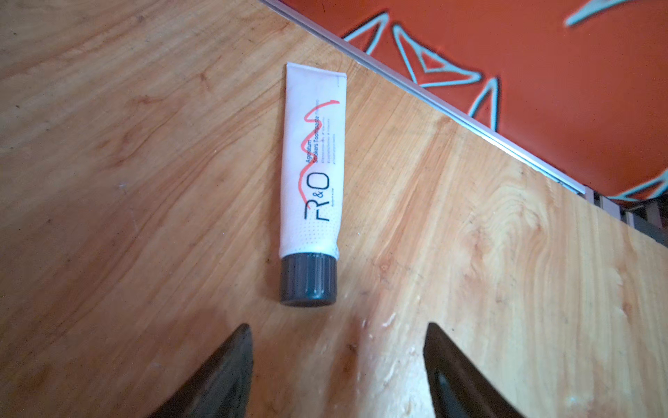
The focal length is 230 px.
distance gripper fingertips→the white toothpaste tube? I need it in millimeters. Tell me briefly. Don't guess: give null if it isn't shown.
I estimate 88mm.
